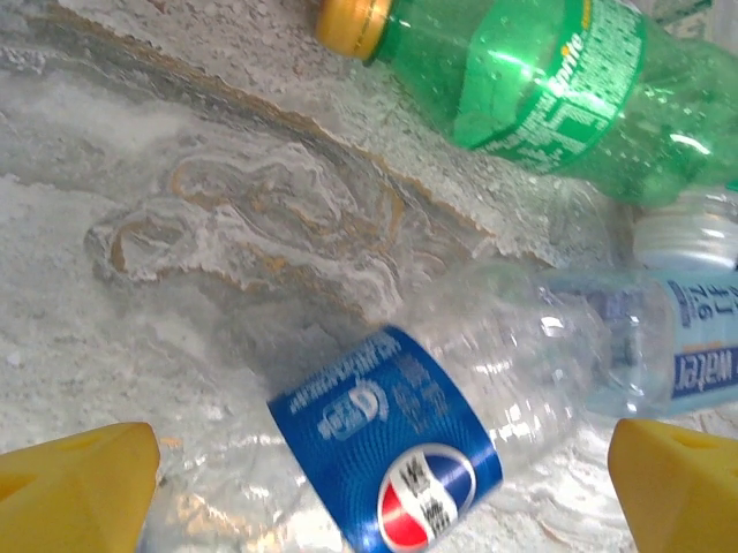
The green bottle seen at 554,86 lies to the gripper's right.
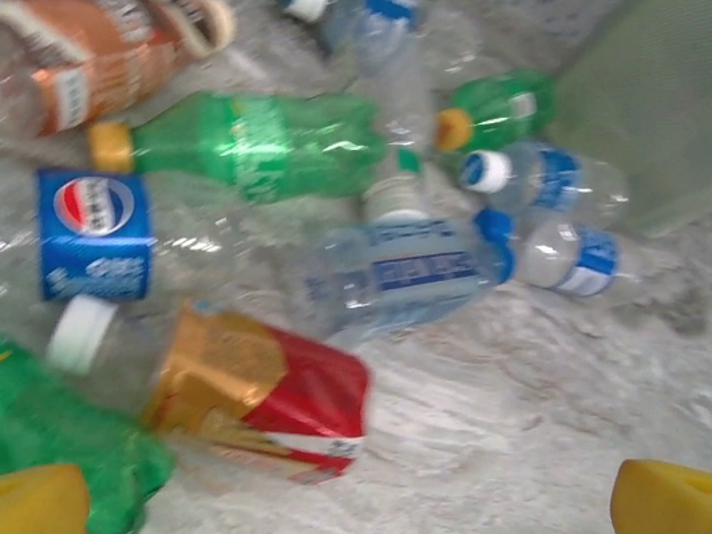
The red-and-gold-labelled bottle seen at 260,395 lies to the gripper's left.
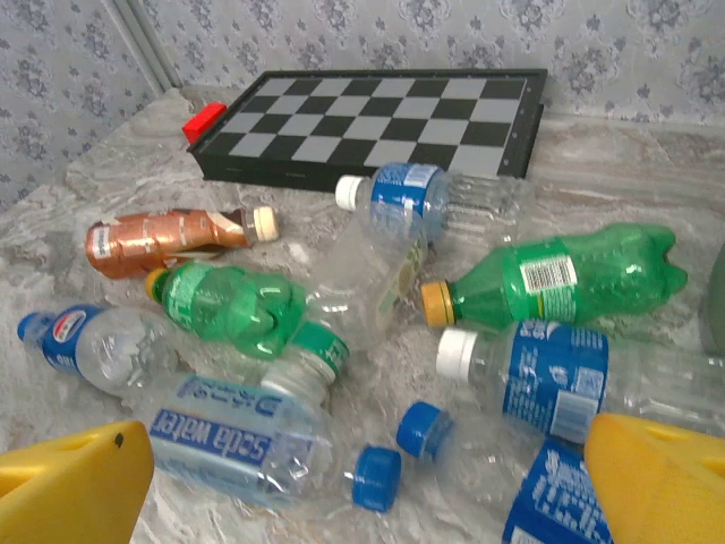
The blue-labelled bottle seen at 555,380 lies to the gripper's right.
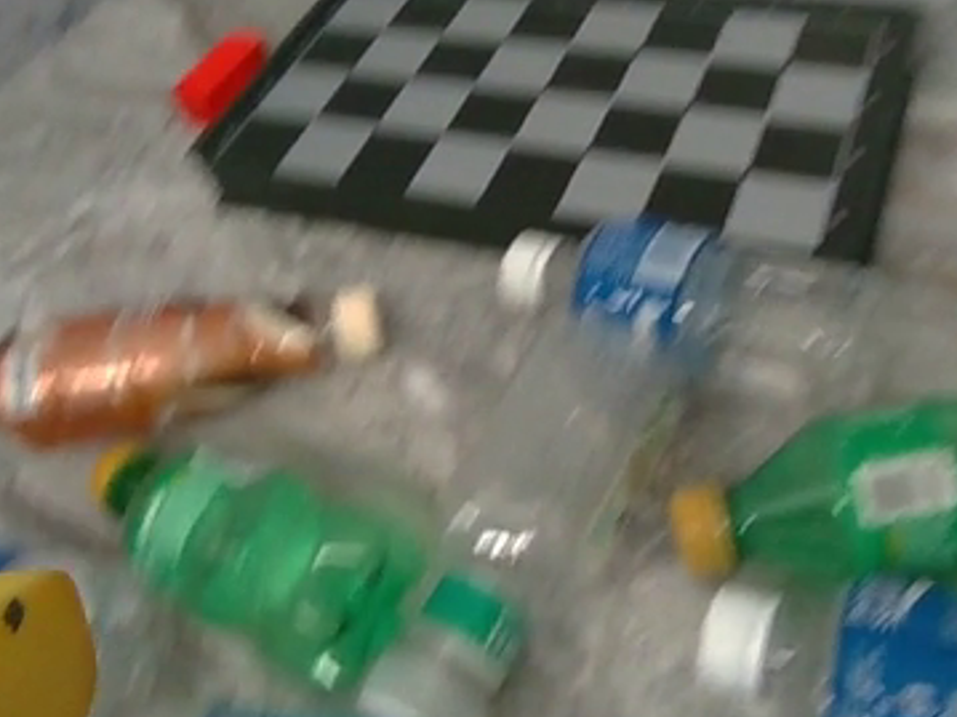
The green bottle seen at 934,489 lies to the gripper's right.
